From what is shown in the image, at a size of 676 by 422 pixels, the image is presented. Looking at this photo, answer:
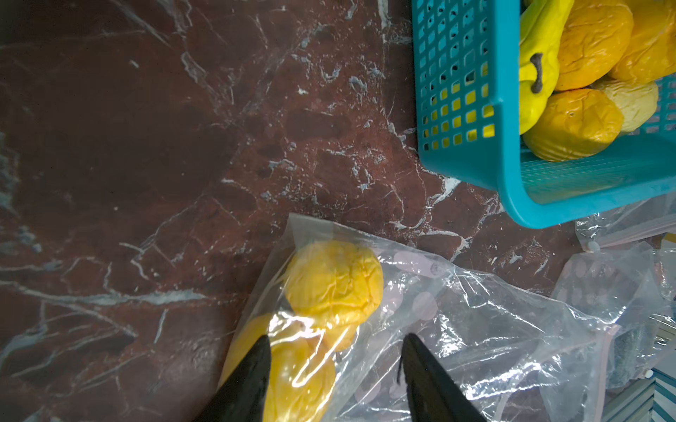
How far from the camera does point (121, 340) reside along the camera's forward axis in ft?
0.488

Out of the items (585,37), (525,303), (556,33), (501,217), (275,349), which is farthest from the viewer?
(525,303)

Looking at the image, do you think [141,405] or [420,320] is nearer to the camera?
[141,405]

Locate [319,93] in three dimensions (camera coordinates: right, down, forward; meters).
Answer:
(-0.014, -0.085, 0.183)

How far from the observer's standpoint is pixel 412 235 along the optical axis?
9.06 inches

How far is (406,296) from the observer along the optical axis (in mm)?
233

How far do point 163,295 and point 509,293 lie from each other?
0.362 metres

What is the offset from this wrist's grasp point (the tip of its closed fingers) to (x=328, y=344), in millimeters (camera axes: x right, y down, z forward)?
(-5, 25, 46)

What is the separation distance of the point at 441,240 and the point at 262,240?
0.178 metres

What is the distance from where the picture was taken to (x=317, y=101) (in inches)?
7.21

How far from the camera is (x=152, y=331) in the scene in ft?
0.508

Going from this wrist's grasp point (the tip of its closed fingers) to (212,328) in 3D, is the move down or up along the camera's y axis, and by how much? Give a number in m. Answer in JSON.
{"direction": "down", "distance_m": 0.029}

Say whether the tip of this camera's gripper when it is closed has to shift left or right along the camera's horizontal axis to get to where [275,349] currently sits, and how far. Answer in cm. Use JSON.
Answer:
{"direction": "left", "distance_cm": 3.5}

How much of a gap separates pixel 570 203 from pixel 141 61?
0.267 meters

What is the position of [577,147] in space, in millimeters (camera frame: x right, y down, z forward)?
(234, -57, 230)

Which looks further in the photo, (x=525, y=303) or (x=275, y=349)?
(x=525, y=303)

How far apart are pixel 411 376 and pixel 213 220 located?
14.5cm

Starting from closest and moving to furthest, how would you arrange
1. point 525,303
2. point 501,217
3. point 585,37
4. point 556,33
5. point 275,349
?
point 275,349 < point 556,33 < point 585,37 < point 501,217 < point 525,303

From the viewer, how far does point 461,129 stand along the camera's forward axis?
156mm

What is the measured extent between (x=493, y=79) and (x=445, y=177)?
0.138 metres

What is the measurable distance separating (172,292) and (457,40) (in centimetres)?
24.0

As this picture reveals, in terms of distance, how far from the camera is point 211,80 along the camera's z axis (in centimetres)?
15.5

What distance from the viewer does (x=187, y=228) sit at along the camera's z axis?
0.157 m

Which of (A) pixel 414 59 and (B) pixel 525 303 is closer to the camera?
(A) pixel 414 59

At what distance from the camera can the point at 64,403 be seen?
0.462 ft

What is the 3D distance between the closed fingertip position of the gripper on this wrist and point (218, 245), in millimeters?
112

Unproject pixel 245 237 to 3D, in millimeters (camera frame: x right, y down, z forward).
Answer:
(-67, 19, 172)
